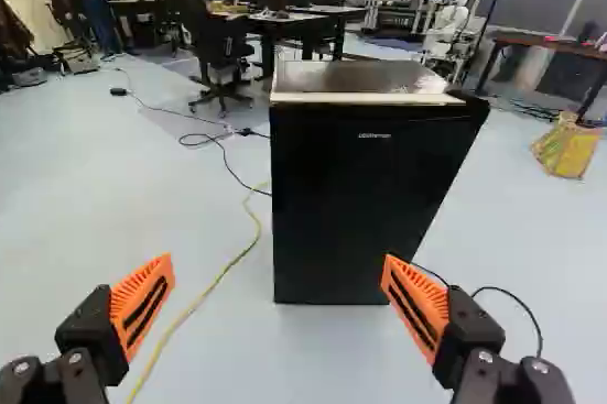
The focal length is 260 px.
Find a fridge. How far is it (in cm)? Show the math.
Pixel: (368, 202)
Edges: (271, 179), (451, 185)
Apparent span = √((451 - 271)² + (185 - 179)²) = 180 px
Physical span ≈ 44.7 cm
Distance = focal length × physical span / apparent span = 260 × 44.7 / 180 = 64.6 cm
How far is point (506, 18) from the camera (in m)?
2.61
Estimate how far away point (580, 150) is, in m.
1.62
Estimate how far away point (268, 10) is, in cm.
203.1
